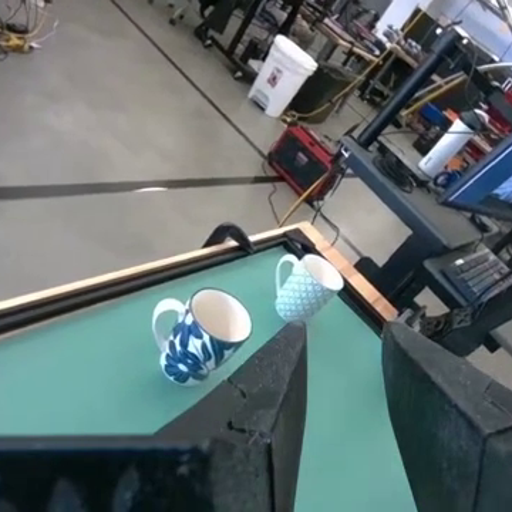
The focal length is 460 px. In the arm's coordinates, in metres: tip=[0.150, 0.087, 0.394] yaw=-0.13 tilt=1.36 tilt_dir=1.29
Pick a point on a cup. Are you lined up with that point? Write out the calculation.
Cup: at (212, 327)
Going straight down, the gripper lands: below the image
Gap right in the image ≈ 0.073 m
Gap up in the image ≈ 0.313 m
Image right, in the arm's axes = (cos(yaw), sin(yaw)) = (cos(-0.13), sin(-0.13)) = (0.992, -0.130)
Image up, in the arm's axes = (-sin(yaw), cos(yaw)) = (0.130, 0.992)
Move = gap right × image right + gap up × image up = 0.073 × (0.992, -0.130) + 0.313 × (0.130, 0.992) = (0.113, 0.301) m
Goal = tip + move = (0.150, 0.087) + (0.113, 0.301) = (0.263, 0.388) m
Distance to move = √(0.113² + 0.301²) = 0.322 m
Lined up (within 0.02 m)? 0.322 ≥ 0.02, so no
